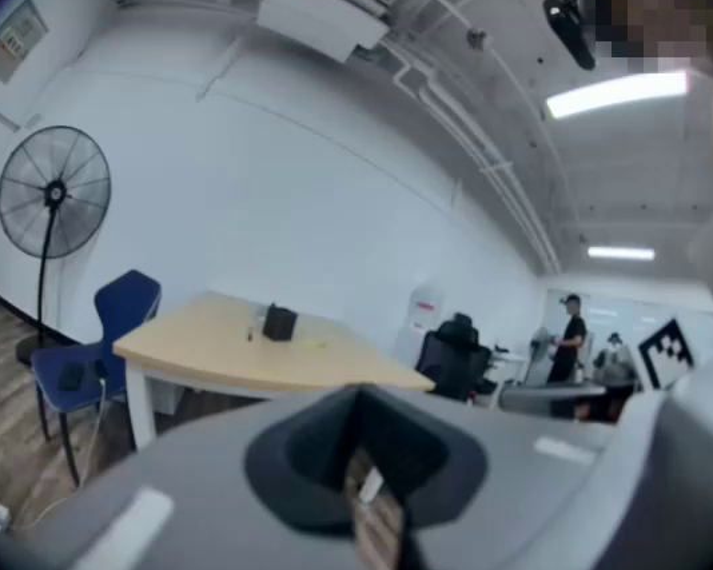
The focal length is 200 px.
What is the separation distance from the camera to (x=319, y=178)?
1379 mm

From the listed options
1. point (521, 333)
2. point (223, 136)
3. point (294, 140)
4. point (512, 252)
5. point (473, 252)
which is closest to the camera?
point (223, 136)

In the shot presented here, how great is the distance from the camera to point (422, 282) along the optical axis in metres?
1.978

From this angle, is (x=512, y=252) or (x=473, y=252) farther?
(x=512, y=252)

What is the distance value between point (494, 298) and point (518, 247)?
1320 mm

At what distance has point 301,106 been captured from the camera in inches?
48.36

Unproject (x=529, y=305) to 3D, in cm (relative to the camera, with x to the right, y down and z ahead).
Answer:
(400.9, 46.9, 382.0)

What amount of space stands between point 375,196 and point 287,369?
1.511 m

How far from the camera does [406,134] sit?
1709mm

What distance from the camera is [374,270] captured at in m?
1.691

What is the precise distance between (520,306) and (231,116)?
515.3cm

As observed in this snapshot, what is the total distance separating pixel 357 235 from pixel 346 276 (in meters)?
0.343

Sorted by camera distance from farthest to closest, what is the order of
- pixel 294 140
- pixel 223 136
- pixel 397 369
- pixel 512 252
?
pixel 512 252, pixel 294 140, pixel 223 136, pixel 397 369

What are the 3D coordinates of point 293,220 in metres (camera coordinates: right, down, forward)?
(-0.442, -0.447, 1.333)

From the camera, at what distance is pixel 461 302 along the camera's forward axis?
2.357m

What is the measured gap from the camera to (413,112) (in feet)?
5.670

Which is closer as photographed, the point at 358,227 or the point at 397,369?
the point at 397,369

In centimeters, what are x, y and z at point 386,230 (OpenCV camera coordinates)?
(26.1, -47.7, 170.5)

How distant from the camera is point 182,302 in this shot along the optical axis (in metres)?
1.044

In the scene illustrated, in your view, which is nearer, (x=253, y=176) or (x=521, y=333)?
(x=253, y=176)

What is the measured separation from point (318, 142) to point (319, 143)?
0.015 metres

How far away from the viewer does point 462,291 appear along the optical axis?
234.0 cm

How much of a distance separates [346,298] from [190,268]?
1.124 metres
